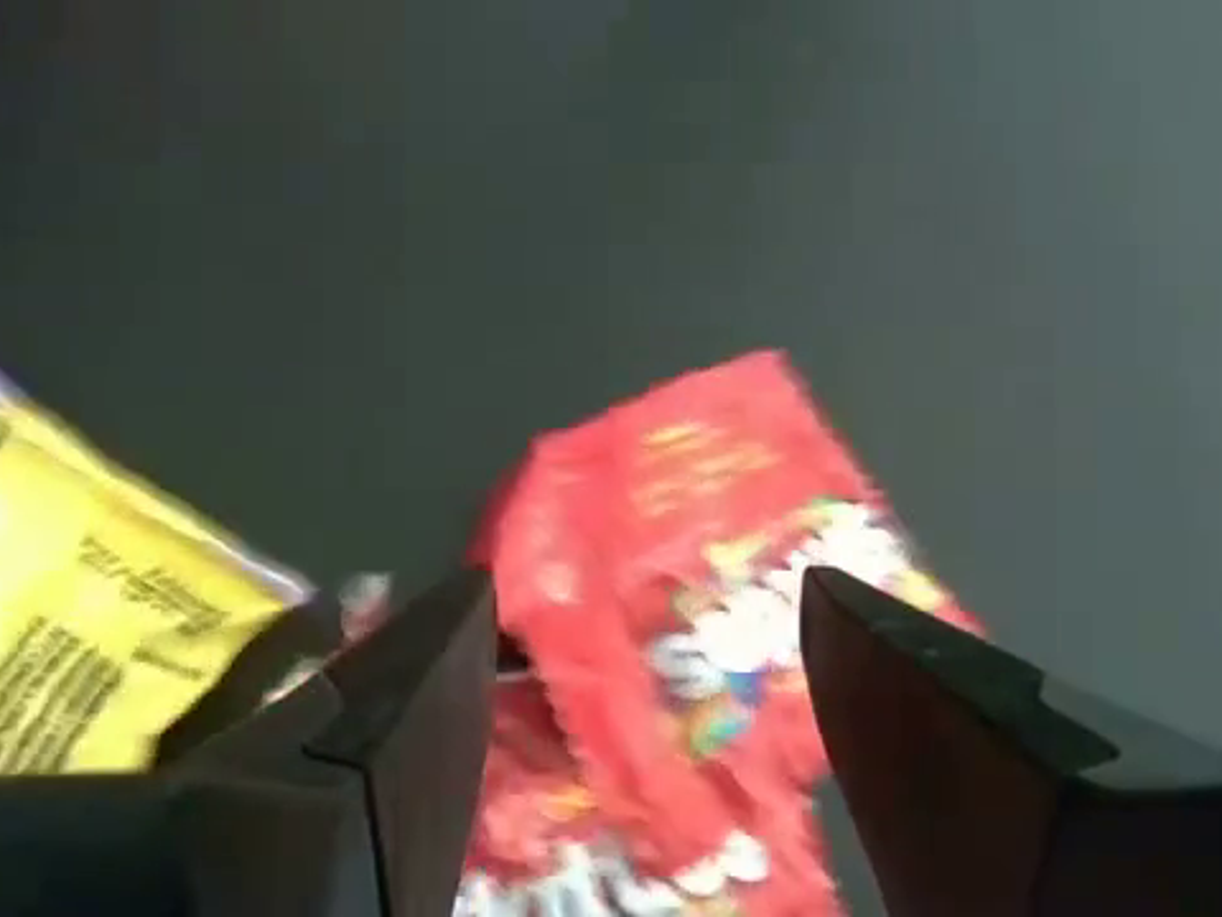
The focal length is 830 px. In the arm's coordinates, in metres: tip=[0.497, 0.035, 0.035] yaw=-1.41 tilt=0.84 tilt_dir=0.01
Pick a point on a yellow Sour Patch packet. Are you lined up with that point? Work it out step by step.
Yellow Sour Patch packet: pixel (11, 610)
Spot straight below the gripper: (618, 648)
Gap right in the picture ≈ -0.087 m
Gap up in the picture ≈ 0.000 m
Picture right, in the arm's axes = (cos(yaw), sin(yaw)) = (cos(-1.41), sin(-1.41)) = (0.160, -0.987)
Picture up, in the arm's axes = (-sin(yaw), cos(yaw)) = (0.987, 0.160)
Move = gap right × picture right + gap up × picture up = -0.087 × (0.160, -0.987) + 0.000 × (0.987, 0.160) = (-0.014, 0.086) m
New position = tip + move = (0.497, 0.035) + (-0.014, 0.086) = (0.483, 0.121) m
Length of the move = √((-0.014)² + 0.086²) = 0.087 m
Lined up (within 0.02 m)? 0.087 ≥ 0.02, so no
